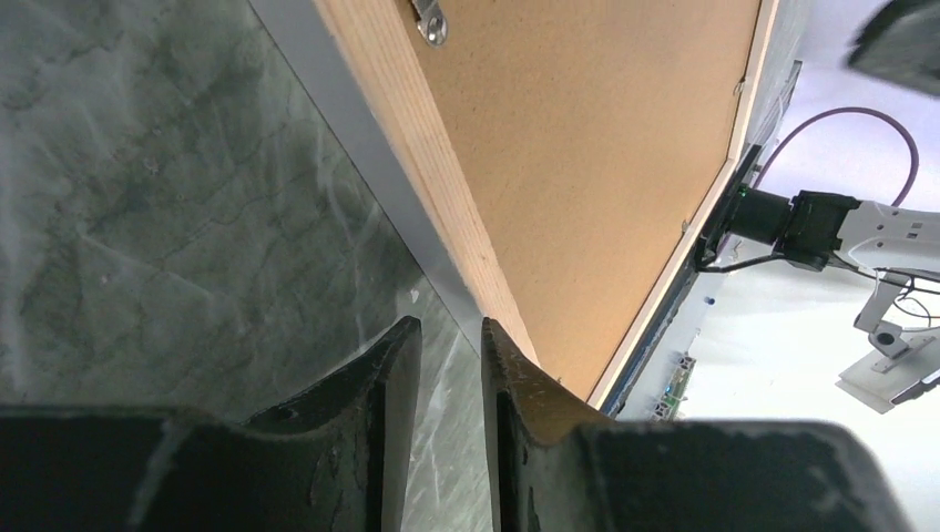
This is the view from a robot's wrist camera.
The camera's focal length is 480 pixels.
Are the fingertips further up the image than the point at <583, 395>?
Yes.
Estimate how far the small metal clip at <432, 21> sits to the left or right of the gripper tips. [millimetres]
Left by 3 mm.
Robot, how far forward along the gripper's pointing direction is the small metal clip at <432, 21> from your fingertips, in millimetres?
36 mm.
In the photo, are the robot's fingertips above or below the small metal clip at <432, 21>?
Below.
